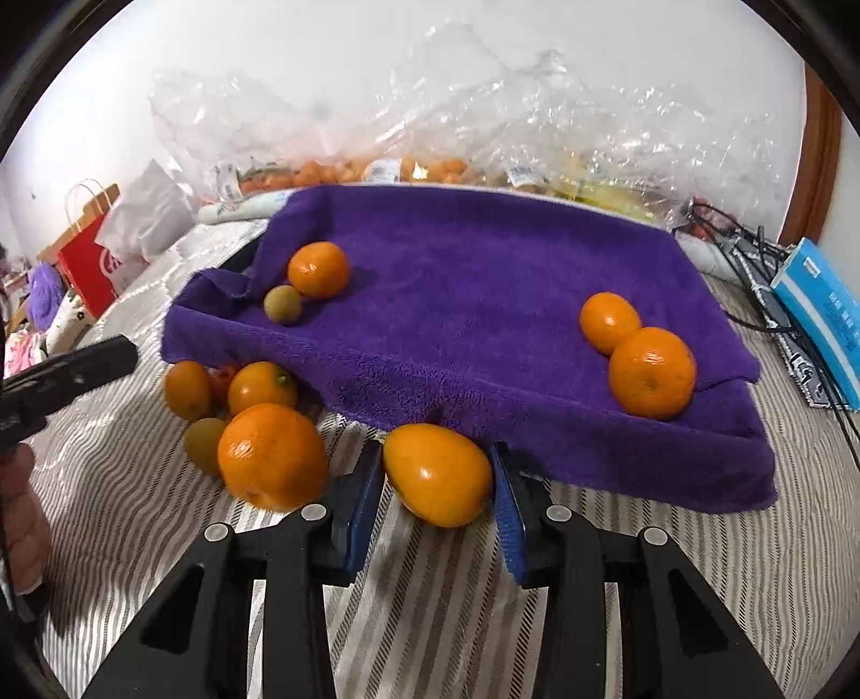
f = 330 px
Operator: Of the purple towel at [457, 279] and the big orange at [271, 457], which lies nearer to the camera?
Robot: big orange
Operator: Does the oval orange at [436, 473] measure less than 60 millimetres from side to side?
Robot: Yep
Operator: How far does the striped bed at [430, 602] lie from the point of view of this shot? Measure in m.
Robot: 0.096
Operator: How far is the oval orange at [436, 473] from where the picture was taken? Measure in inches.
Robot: 3.9
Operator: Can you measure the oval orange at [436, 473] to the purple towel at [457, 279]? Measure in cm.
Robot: 14.8
